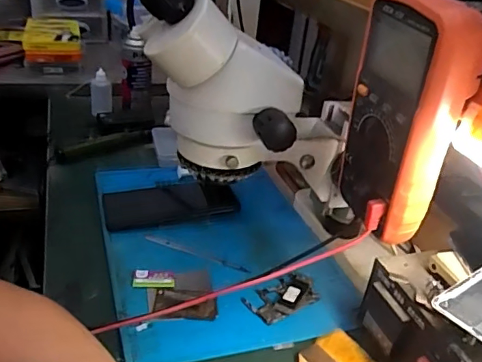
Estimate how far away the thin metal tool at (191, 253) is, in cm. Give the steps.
Opposite edges: (146, 235), (250, 271)
Physical size across the view: about 12.5 cm
Size in the image = sqrt((250 - 146)^2 + (271 - 235)^2) = 110 px
Focal length: about 490 px
Depth = focal length * physical size / size in the image = 490 * 12.5 / 110 = 55.7 cm
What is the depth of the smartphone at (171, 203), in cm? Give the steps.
Opposite edges: (103, 214), (235, 196)
Physical size across the view: about 17.2 cm
Size in the image = sqrt((235 - 103)^2 + (214 - 196)^2) = 133 px
Depth = focal length * physical size / size in the image = 490 * 17.2 / 133 = 63.4 cm
